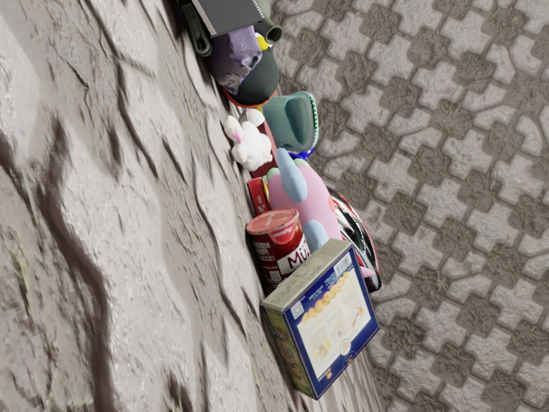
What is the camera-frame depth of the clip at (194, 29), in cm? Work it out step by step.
Edges: (188, 2), (205, 57)
True span across the line of sight ≈ 8.0 cm
Span in pixels = √((205 - 188)² + (57 - 2)²) = 58 px
Focal length ≈ 690 px
Distance = focal length × true span / span in pixels = 690 × 8.0 / 58 = 95.2 cm
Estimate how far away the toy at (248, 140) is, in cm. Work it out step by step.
Edges: (234, 116), (250, 172)
True span across the line of sight ≈ 8.5 cm
Span in pixels = √((250 - 234)² + (172 - 116)²) = 58 px
Distance = focal length × true span / span in pixels = 690 × 8.5 / 58 = 101.1 cm
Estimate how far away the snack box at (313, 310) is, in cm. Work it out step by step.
Edges: (344, 240), (314, 398)
True span across the line of sight ≈ 20.4 cm
Span in pixels = √((344 - 314)² + (398 - 240)²) = 161 px
Distance = focal length × true span / span in pixels = 690 × 20.4 / 161 = 87.4 cm
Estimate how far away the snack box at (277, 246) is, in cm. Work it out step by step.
Edges: (262, 212), (285, 278)
True span across the line of sight ≈ 9.2 cm
Span in pixels = √((285 - 262)² + (278 - 212)²) = 70 px
Distance = focal length × true span / span in pixels = 690 × 9.2 / 70 = 90.7 cm
